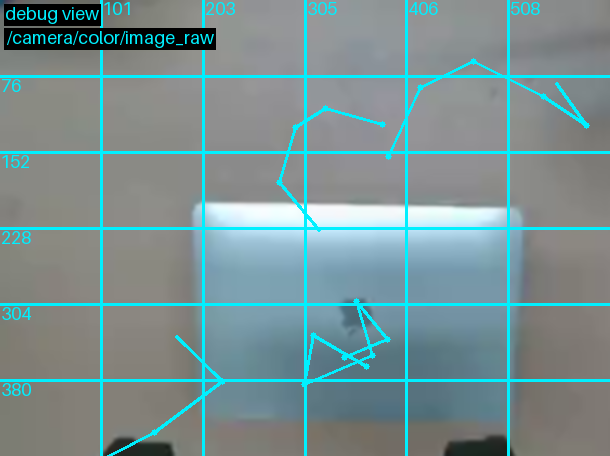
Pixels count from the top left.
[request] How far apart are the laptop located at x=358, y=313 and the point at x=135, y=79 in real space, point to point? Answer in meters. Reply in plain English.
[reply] It comes to 0.298 metres.
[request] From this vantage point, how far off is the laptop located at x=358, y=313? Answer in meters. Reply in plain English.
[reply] Depth: 0.590 metres.
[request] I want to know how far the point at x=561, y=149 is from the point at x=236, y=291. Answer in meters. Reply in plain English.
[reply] 0.328 metres or so.
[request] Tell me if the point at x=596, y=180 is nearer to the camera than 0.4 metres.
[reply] No
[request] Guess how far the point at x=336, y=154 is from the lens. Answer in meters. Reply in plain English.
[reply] About 0.582 metres.
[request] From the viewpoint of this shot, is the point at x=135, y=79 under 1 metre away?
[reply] Yes
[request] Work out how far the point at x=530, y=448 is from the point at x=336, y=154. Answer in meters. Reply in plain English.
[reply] Looks like 0.348 metres.
